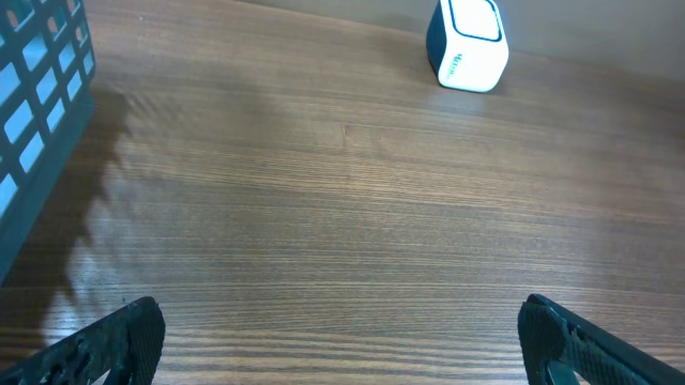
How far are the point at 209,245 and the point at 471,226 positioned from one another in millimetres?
218

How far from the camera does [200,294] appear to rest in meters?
0.22

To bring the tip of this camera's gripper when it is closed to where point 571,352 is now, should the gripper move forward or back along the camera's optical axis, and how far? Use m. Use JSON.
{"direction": "back", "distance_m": 0.022}

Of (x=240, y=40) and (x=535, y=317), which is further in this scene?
(x=240, y=40)

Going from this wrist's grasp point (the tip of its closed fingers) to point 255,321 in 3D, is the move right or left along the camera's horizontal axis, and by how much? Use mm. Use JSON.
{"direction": "left", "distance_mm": 55}

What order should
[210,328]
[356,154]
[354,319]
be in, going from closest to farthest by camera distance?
[210,328]
[354,319]
[356,154]

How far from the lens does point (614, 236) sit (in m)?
0.34

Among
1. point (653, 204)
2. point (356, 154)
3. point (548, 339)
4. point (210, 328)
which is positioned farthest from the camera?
point (653, 204)

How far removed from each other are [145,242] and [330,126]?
20.3 centimetres

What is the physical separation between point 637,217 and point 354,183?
1.016 ft

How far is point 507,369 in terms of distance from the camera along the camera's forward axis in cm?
22.8

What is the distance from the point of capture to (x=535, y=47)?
2.046 feet

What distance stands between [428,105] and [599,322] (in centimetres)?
28.3

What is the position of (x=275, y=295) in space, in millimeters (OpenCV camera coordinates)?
(-45, 68, 230)

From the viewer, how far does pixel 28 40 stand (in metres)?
0.19

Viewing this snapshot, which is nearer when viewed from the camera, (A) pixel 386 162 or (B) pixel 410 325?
(B) pixel 410 325

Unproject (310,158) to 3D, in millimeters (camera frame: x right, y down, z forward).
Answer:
(-31, -32, 324)

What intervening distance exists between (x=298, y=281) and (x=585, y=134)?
447mm

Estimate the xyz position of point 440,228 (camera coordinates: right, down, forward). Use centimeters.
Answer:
(8.3, 3.0, 30.0)

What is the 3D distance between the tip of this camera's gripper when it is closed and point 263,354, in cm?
13.4

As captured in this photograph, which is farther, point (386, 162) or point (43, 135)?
point (386, 162)

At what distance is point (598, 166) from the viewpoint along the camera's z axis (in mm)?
419

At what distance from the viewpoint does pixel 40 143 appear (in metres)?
0.21

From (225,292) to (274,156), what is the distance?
13.5cm

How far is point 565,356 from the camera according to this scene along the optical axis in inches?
2.93

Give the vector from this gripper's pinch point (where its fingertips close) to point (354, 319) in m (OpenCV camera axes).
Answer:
(0.008, 0.050, 0.135)

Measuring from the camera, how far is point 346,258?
0.26 metres
